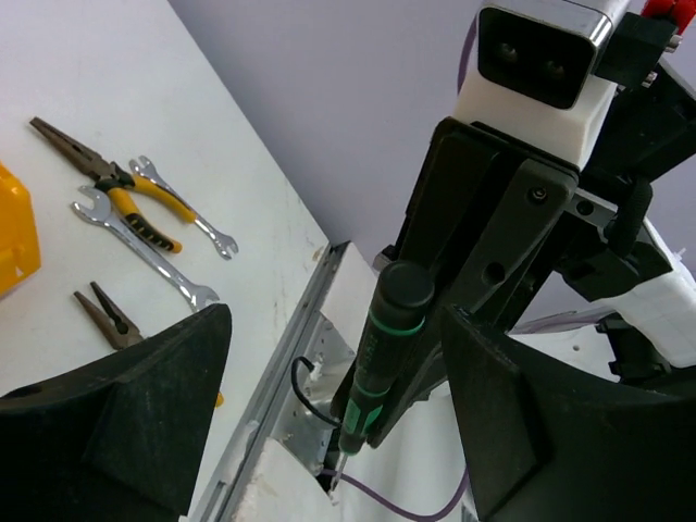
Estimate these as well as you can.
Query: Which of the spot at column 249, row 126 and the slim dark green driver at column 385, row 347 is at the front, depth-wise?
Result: From the camera's viewpoint, the closer of the spot at column 249, row 126 and the slim dark green driver at column 385, row 347 is the slim dark green driver at column 385, row 347.
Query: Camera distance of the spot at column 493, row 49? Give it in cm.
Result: Seen from the camera, the spot at column 493, row 49 lies at a depth of 14.1 centimetres.
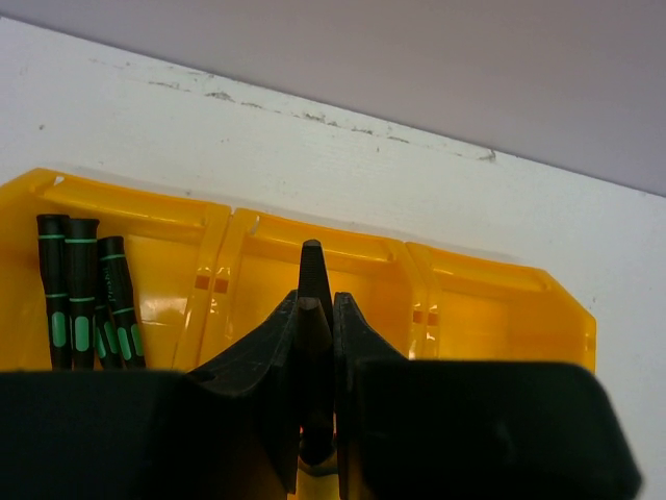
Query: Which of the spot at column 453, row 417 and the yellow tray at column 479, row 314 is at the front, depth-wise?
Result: From the camera's viewpoint, the closer of the spot at column 453, row 417 and the yellow tray at column 479, row 314 is the spot at column 453, row 417.
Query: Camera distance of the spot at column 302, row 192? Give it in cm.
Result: Seen from the camera, the spot at column 302, row 192 lies at a depth of 30.9 centimetres.
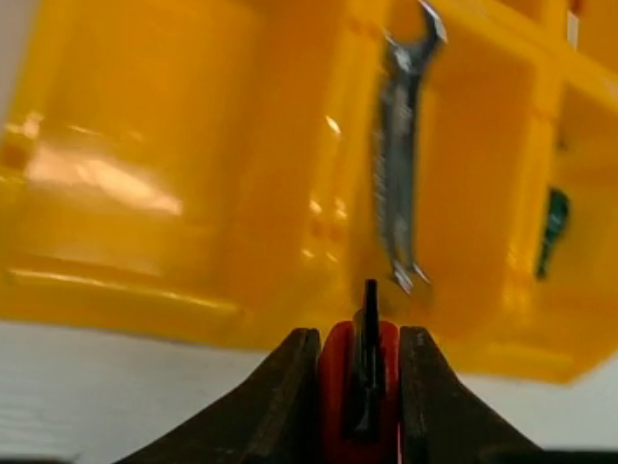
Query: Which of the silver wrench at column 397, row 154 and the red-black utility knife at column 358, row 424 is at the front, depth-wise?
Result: From the camera's viewpoint, the closer of the silver wrench at column 397, row 154 and the red-black utility knife at column 358, row 424 is the red-black utility knife.
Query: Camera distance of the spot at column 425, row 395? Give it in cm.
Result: Seen from the camera, the spot at column 425, row 395 lies at a depth of 9.9 centimetres.
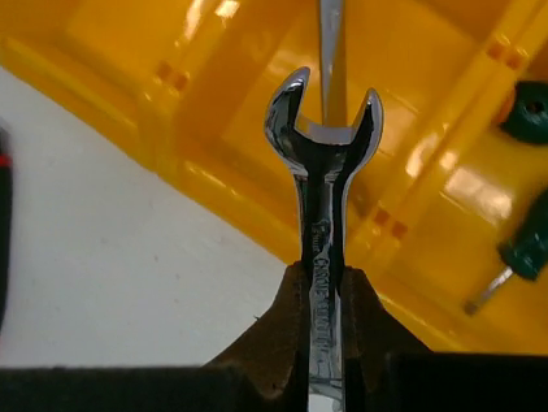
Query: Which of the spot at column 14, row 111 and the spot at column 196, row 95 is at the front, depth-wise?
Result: From the camera's viewpoint, the closer of the spot at column 14, row 111 and the spot at column 196, row 95 is the spot at column 196, row 95.
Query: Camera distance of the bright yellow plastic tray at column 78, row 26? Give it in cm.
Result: Seen from the camera, the bright yellow plastic tray at column 78, row 26 lies at a depth of 32.7 centimetres.
